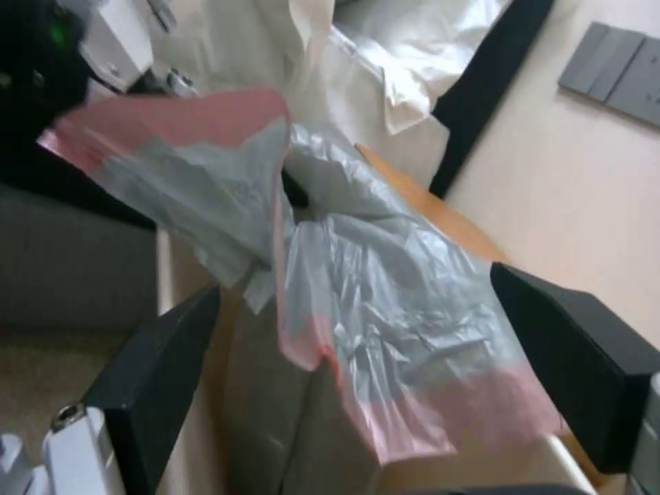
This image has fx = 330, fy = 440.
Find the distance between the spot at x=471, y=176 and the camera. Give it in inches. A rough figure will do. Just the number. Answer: 28
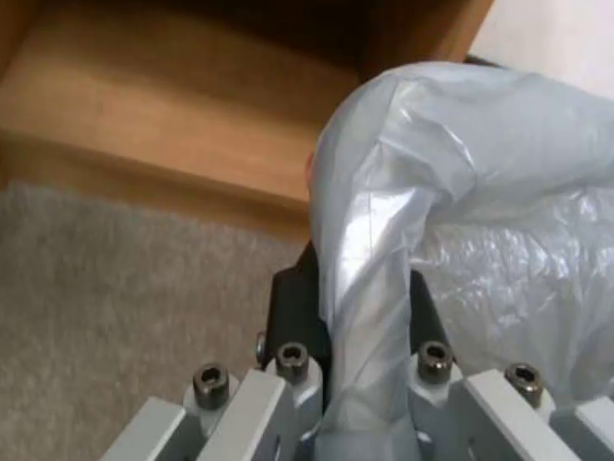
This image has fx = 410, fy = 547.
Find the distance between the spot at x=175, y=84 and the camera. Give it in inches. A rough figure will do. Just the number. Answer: 18
